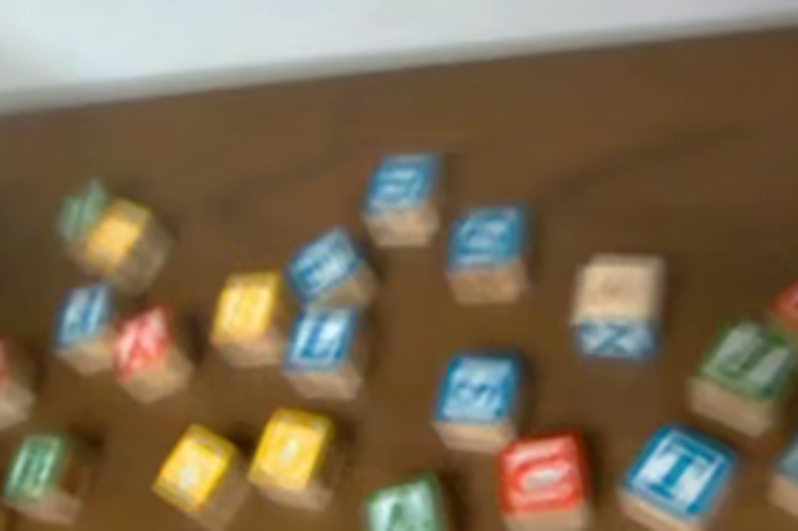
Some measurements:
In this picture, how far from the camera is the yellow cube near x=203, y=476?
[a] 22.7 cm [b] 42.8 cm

[b]

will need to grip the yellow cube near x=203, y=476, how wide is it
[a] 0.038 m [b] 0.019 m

[a]

